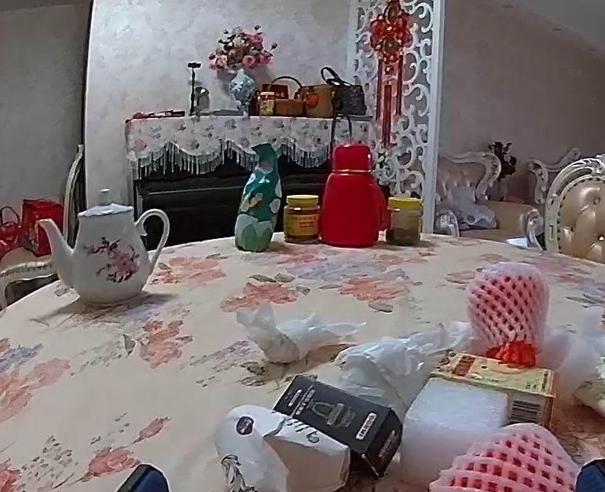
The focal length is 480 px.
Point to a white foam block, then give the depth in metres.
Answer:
(453, 424), 0.275 metres

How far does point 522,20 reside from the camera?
13.151 ft

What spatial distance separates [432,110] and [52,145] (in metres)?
2.914

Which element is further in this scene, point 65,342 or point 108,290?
point 108,290

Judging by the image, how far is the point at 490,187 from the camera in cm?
379.6

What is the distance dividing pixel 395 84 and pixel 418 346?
283.3 centimetres

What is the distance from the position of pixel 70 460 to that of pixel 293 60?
320.6cm

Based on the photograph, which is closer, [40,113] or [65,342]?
[65,342]

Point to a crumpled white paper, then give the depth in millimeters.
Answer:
[280,463], 265 millimeters

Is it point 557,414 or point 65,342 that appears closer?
point 557,414

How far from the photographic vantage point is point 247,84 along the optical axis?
9.426 feet

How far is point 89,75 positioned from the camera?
2.644 meters

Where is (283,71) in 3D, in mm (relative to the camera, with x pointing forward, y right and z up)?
(3153, -158, 1193)

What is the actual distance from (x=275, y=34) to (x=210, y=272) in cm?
267.5

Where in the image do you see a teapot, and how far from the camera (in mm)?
(108, 262), 667 mm

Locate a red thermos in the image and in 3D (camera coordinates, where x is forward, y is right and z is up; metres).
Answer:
[351,200], at (1.099, 0.110, 0.105)

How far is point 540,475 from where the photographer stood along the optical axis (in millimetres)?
201

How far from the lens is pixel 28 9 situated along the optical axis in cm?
326.4

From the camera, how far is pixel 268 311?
19.10 inches

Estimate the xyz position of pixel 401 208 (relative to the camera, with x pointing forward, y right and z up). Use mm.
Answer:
(1128, 230, 91)

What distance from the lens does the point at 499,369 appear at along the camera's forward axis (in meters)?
0.350

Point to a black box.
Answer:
(339, 424)

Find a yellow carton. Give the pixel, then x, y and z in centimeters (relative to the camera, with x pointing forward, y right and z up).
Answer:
(493, 384), at (32.7, 14.0, -10.1)
